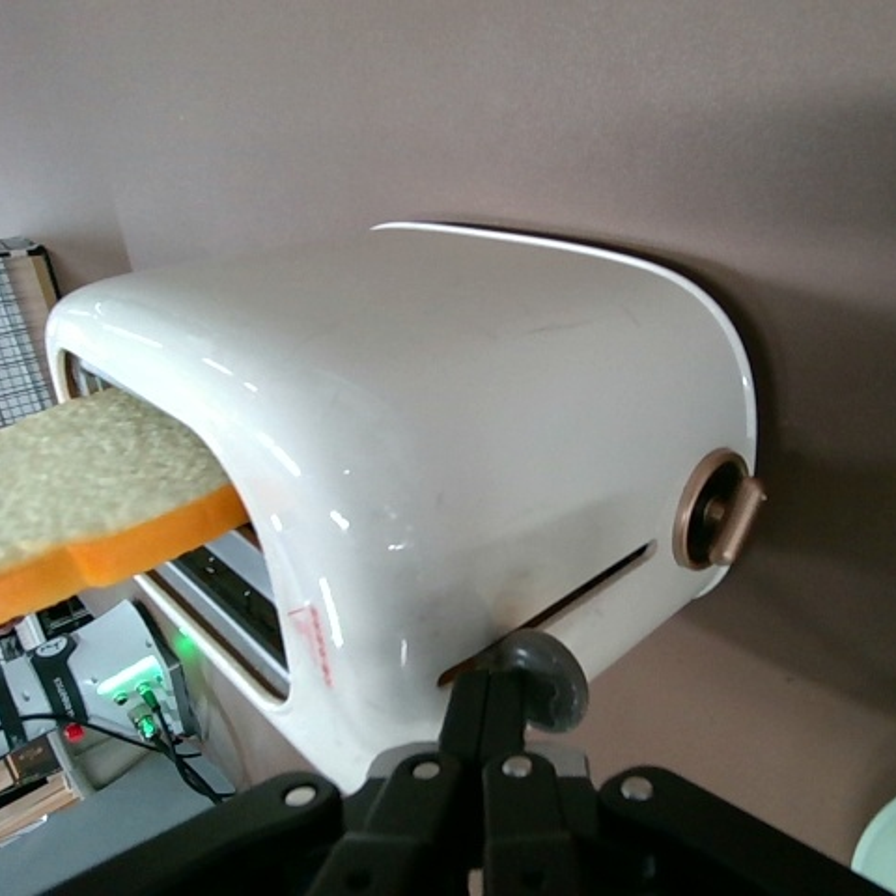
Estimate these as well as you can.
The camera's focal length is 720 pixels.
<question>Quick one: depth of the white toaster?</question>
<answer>156 millimeters</answer>
